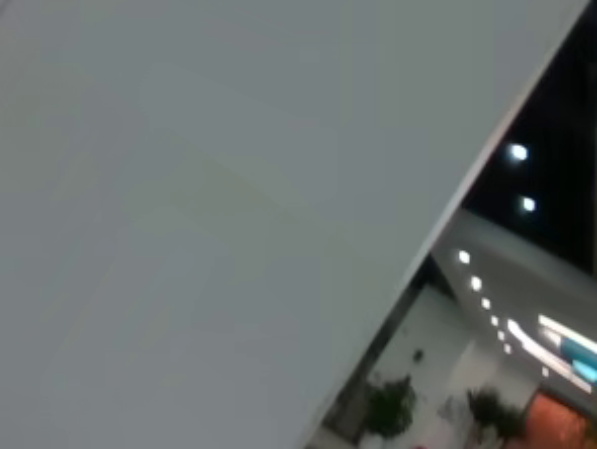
Prompt: Range to the surface at (112, 47) in cm? Digits only.
Response: 93.0

Prompt: What is the depth value of the surface at (258, 433) in cm? Digits only.
Response: 85.2

Prompt: For the log: distance between the surface at (585, 425) and the surface at (112, 47) in cm? Digits only.
Response: 486.5

Prompt: How far is the surface at (456, 134) from me, looking through this camera in cm? Digits only.
Response: 86.7

Prompt: How far away from the viewer does the surface at (466, 342) sit in cm? Digits only.
Response: 538.6

Prompt: Seen from the camera, which is farther off, the surface at (585, 425) or the surface at (187, 334)?
Response: surface at (585, 425)

Prompt: Tell me the distance from the viewpoint to the surface at (193, 63). I need it in cm. Digits only.
Response: 91.4

Prompt: From the surface at (456, 134), how far is the surface at (187, 334) in cm? Digits only.
Response: 23.4

